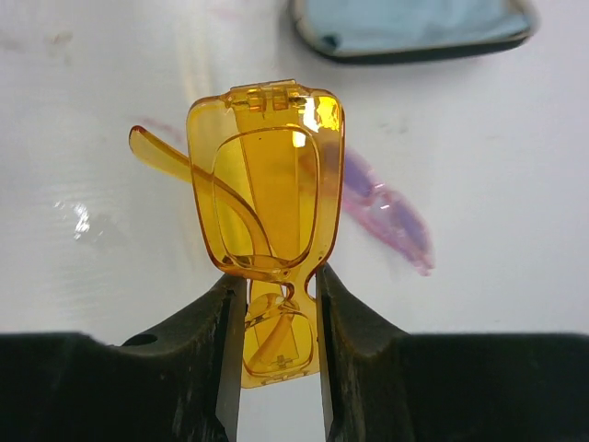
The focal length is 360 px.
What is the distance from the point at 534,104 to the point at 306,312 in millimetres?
286

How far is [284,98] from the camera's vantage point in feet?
0.35

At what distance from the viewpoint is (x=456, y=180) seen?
30.2 centimetres

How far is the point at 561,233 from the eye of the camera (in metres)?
0.37

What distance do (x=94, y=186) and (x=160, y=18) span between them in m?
0.10

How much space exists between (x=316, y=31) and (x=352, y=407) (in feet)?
0.64

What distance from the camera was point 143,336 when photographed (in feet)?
0.26

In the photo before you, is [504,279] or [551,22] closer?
[551,22]

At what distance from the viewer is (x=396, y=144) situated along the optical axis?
273 millimetres

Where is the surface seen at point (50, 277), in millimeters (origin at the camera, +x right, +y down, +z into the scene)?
(-156, 34, 225)

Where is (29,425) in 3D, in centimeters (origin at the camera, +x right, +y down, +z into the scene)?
(-2.2, 1.7, 3.0)

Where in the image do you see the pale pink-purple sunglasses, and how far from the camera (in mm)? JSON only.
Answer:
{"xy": [386, 207], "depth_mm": 275}

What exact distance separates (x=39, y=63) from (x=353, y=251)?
236mm

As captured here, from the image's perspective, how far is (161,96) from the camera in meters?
0.21

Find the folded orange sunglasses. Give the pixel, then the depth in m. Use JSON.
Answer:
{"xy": [267, 184], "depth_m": 0.118}

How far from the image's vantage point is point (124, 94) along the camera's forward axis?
206 mm

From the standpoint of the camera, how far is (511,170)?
0.32 m

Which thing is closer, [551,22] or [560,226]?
[551,22]

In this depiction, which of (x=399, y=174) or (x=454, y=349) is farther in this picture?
(x=399, y=174)
